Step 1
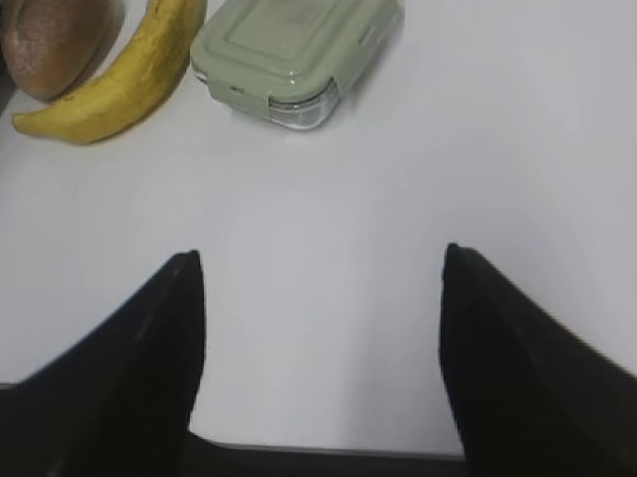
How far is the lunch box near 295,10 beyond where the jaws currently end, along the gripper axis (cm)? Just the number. 31.2
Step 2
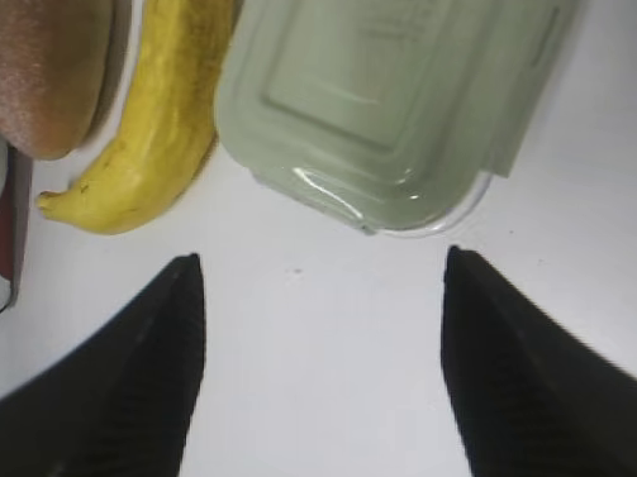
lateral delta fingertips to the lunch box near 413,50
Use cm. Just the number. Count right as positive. +3.0
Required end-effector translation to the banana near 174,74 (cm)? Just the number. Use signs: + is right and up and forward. -5.8, +0.0, +15.4
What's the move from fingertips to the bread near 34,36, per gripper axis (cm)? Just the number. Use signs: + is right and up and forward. -12.1, +1.1, +17.5
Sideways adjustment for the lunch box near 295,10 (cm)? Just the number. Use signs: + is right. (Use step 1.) -1.1
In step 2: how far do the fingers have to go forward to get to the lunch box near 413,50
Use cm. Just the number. 8.4
